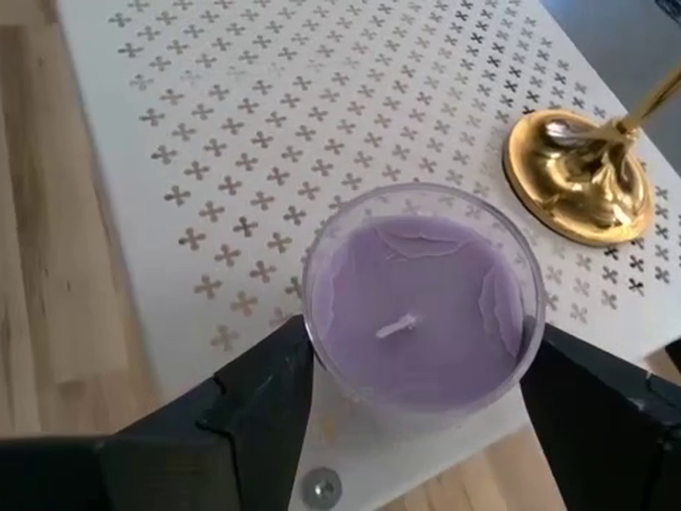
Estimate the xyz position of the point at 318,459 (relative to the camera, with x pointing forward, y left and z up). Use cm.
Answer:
(11.7, 0.5, -5.2)

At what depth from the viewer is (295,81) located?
178 millimetres

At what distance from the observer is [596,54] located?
2.057 meters

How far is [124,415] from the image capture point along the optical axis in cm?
25.4

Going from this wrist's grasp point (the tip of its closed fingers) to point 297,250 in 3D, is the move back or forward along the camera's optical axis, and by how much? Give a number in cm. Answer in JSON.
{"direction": "forward", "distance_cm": 3.6}

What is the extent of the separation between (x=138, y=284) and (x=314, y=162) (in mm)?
69

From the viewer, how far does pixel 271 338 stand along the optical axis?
0.093 meters

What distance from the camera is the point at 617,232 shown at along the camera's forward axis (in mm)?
168

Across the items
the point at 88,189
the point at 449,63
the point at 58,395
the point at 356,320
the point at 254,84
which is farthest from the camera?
the point at 88,189

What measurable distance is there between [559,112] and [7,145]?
33.5 cm

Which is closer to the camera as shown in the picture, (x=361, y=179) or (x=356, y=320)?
(x=356, y=320)

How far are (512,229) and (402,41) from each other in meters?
0.135

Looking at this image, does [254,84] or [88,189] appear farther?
[88,189]

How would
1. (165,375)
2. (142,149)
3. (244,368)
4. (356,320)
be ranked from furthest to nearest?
(142,149) → (165,375) → (356,320) → (244,368)

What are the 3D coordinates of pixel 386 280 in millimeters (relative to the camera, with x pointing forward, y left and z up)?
(103, -11, -6)

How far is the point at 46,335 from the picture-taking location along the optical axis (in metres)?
0.266

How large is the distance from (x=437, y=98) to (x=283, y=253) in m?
0.100

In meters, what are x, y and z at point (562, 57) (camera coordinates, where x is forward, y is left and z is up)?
(0.223, -0.113, 0.100)

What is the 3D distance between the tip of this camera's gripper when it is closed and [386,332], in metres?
0.015

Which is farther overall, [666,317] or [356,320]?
[666,317]

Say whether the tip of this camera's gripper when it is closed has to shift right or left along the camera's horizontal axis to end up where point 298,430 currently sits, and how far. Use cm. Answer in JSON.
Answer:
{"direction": "left", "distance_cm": 2.8}

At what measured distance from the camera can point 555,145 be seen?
0.581ft

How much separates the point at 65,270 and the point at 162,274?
0.622 ft

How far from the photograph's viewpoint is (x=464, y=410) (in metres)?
0.088

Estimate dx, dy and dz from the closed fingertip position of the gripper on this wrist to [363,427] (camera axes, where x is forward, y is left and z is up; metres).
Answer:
(0.015, 0.013, -0.027)

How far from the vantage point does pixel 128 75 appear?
0.536ft
